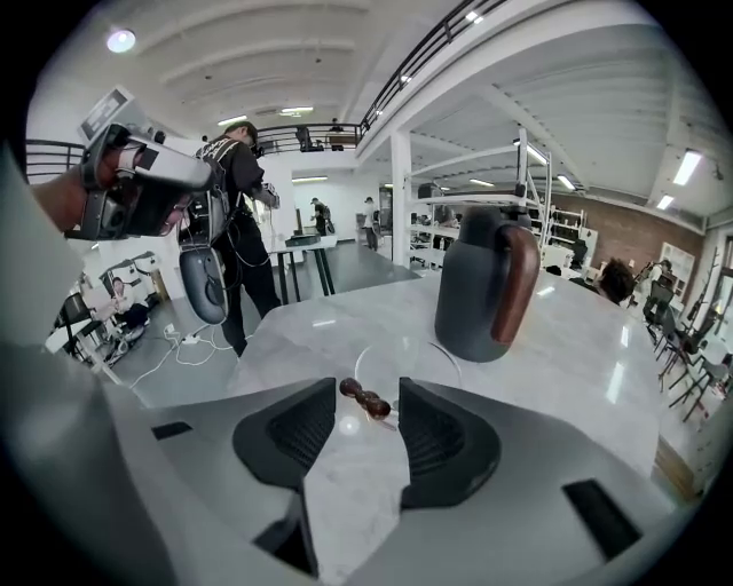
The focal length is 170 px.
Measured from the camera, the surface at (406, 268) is 3.932 m away.
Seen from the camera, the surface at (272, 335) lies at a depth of 0.334 m.
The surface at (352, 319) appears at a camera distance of 0.392 m.
